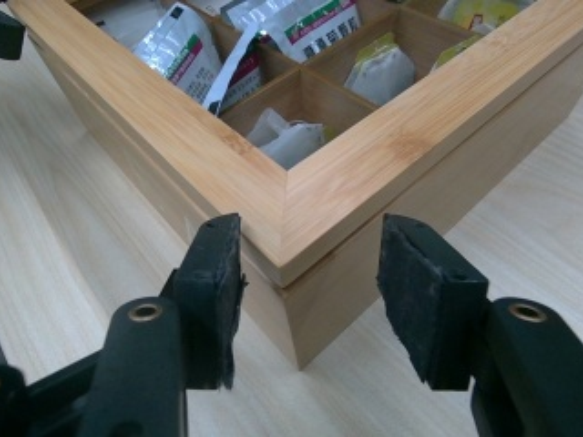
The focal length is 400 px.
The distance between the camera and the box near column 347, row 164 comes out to 11.9 centimetres.
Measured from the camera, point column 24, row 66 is 34.4 centimetres away.
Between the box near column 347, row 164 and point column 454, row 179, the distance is 6.5 centimetres.
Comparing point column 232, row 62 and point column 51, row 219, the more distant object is point column 51, row 219.
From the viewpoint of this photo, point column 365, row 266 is 14.0 centimetres away.
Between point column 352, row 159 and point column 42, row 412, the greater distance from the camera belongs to point column 352, row 159.
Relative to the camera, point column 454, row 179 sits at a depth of 16.1 centimetres.
